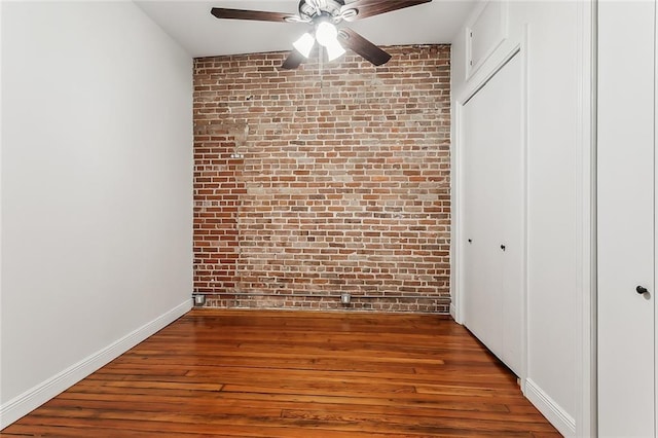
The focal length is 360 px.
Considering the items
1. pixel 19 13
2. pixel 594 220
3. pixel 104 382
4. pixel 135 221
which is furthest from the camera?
pixel 135 221

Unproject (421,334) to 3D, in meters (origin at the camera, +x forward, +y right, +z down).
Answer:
(3.08, 0.80, 1.00)

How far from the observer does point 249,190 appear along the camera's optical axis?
12.6 feet

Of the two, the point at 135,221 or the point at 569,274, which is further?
the point at 135,221

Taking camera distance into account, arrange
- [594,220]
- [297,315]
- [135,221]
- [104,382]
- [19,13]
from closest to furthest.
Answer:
[594,220] < [19,13] < [104,382] < [135,221] < [297,315]

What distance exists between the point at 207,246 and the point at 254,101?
1.66m

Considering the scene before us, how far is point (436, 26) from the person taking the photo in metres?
3.23

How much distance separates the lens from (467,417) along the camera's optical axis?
6.05 ft

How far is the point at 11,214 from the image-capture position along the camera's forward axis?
5.96 ft

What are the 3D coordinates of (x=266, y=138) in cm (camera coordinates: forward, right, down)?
(380, -67, -86)

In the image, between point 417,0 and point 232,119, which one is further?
point 232,119

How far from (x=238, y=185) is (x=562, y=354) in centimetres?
316

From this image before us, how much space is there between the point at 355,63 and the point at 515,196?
2262 mm

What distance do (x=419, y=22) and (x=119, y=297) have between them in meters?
3.38

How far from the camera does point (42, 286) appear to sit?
78.7 inches

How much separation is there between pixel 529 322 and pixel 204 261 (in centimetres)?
314

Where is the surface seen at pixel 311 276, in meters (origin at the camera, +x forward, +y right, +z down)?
(3.79, -0.19, 0.61)

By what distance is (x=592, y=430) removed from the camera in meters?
1.55

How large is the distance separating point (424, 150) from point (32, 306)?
10.9 feet

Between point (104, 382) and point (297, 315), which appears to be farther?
point (297, 315)

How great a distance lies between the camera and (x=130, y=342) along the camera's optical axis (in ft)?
9.15

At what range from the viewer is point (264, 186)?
150 inches

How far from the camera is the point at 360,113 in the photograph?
371cm
